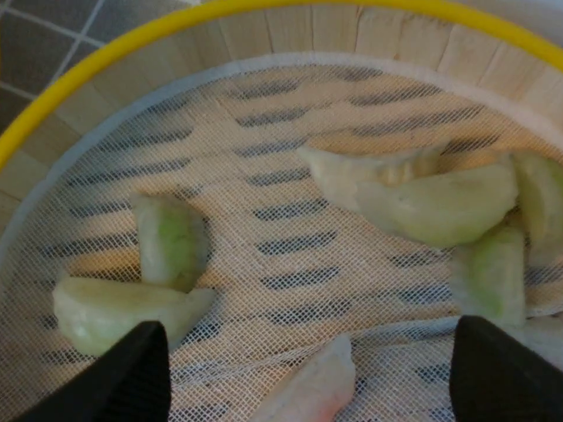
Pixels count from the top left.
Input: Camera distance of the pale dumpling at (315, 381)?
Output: 181 millimetres
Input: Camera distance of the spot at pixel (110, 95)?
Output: 217 millimetres
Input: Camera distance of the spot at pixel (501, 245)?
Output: 193 millimetres
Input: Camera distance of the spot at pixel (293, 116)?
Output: 225 millimetres
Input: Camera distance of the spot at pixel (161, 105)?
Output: 232 millimetres
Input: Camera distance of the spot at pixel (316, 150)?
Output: 212 millimetres
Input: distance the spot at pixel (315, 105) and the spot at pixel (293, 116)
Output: 11 millimetres
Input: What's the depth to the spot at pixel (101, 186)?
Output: 222 millimetres
